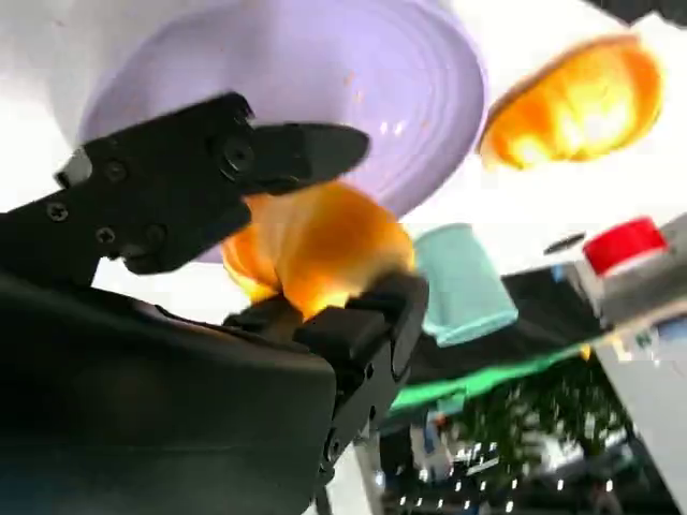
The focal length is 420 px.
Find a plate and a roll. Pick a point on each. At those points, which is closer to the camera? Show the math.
Plate: pixel (322, 75), depth ≈ 18.7 cm
Roll: pixel (575, 102), depth ≈ 22.3 cm
Compare the depths: 18.7 < 22.3
Closer: plate
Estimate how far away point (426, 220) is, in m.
0.367
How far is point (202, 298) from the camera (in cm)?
38.4
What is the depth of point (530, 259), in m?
0.579
